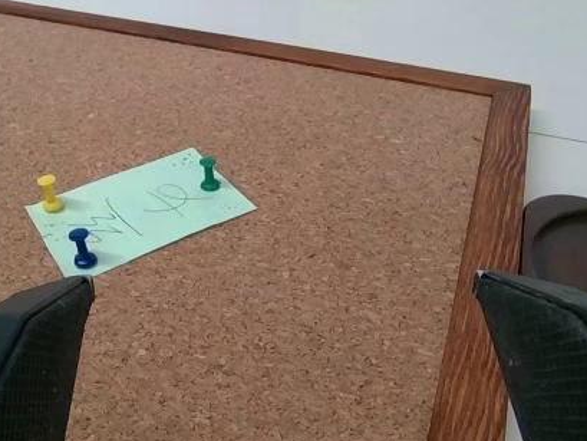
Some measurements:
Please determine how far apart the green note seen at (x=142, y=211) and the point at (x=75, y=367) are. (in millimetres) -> Around 125 millimetres, point to point.
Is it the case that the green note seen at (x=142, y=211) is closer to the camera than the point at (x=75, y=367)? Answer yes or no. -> no
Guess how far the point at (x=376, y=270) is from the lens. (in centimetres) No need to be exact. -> The camera is 19 centimetres from the point at (x=376, y=270).
